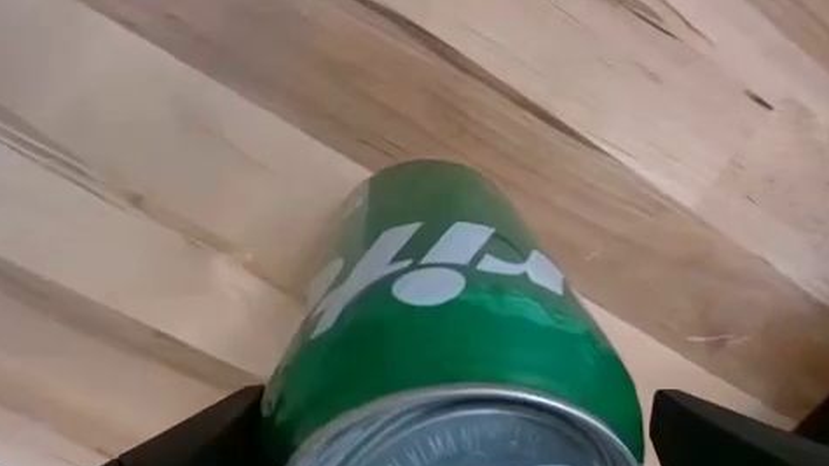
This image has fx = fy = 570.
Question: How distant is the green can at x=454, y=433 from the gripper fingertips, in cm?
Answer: Looks like 3.5 cm.

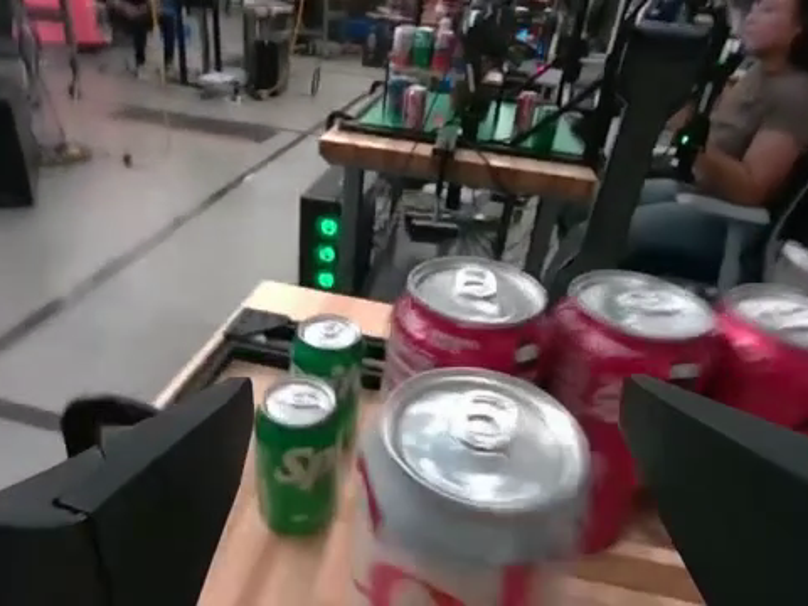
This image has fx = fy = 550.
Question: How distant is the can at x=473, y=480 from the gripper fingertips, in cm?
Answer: Looks like 3.5 cm.

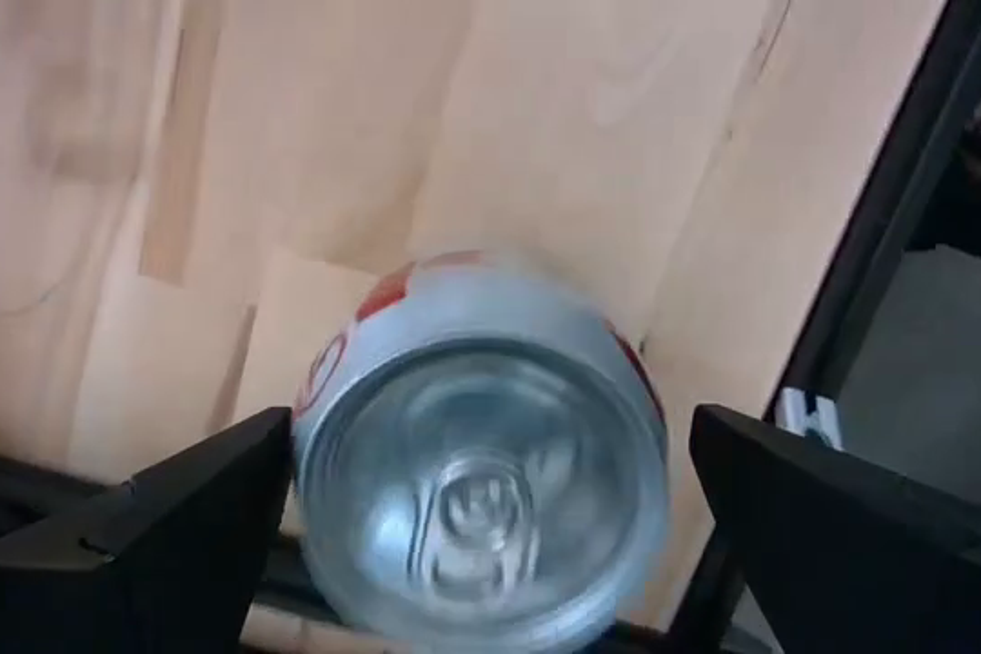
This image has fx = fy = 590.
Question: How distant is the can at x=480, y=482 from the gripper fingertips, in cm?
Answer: Looks like 2.1 cm.

